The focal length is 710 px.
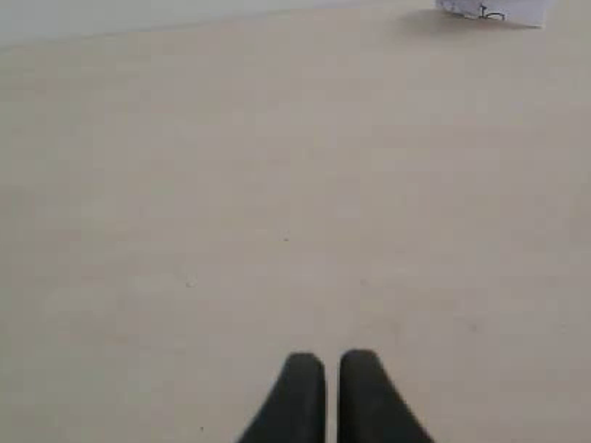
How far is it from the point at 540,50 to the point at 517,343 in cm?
28.8

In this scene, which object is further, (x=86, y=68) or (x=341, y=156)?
(x=86, y=68)

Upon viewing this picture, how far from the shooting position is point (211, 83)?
0.573 m

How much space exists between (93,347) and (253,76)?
27.9 cm

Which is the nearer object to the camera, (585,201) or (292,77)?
(585,201)

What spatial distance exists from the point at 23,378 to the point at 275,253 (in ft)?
0.458

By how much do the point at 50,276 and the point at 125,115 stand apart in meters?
0.176

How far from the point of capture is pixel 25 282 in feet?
1.367

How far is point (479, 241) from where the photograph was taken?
37.7 cm

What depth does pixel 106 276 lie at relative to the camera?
40.9 cm

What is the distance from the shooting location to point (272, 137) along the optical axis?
1.620ft

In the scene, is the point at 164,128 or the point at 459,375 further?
the point at 164,128

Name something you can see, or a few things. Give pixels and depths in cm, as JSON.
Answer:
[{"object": "paper", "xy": [497, 3], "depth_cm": 55.6}]

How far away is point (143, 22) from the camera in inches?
26.45

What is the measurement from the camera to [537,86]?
48.8 centimetres

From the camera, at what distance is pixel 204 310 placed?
37.4cm

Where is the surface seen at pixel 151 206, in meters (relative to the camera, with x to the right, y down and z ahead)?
(-0.090, -0.009, 0.454)

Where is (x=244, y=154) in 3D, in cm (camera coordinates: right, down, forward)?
(-3.4, -4.5, 48.3)
